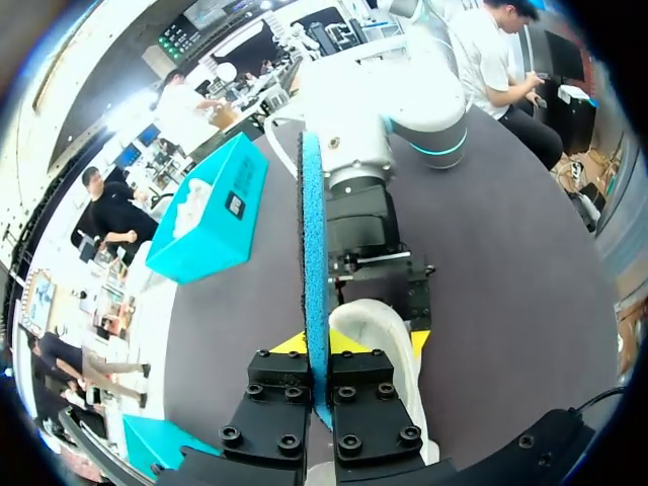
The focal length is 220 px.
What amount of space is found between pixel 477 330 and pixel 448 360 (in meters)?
0.051

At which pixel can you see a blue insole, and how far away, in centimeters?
[315,274], 7.4 centimeters

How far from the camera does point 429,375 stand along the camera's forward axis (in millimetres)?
195

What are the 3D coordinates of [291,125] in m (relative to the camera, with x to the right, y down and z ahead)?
(-0.123, -0.489, 0.749)

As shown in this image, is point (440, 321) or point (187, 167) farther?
point (187, 167)

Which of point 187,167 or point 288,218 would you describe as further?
point 187,167

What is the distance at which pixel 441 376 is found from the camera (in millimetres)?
187

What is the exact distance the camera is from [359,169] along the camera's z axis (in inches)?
7.81

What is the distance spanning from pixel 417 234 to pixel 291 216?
0.854 feet

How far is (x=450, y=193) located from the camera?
0.296 meters

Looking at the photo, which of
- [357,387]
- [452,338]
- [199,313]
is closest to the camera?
[357,387]

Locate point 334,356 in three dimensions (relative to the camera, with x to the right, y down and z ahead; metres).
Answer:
(0.005, 0.047, 0.085)

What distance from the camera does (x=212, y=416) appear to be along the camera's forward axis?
27.7cm

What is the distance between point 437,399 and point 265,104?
2357 millimetres

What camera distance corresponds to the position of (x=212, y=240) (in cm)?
37.1

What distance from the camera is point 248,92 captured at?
7.852ft

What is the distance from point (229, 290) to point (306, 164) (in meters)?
0.411

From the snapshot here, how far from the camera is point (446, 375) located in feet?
0.607
